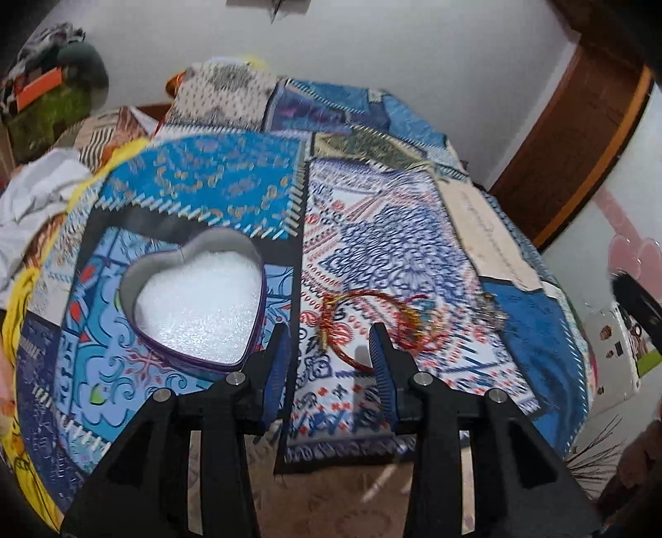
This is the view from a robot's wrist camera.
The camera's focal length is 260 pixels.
A string stretched from the spot at column 480, row 186 to the spot at column 121, row 197 would measure 246.3 cm.
Between the spot at column 240, row 188 and the spot at column 433, row 68, the lens is nearest to the spot at column 240, row 188.
The scene depth at the spot at column 265, row 133 is 37.3 cm.
The straight-line distance between the spot at column 433, row 68 and the spot at column 265, row 133 is 140.4 cm.
From the viewpoint of this photo, the spot at column 121, row 197 is 17.4 cm away.
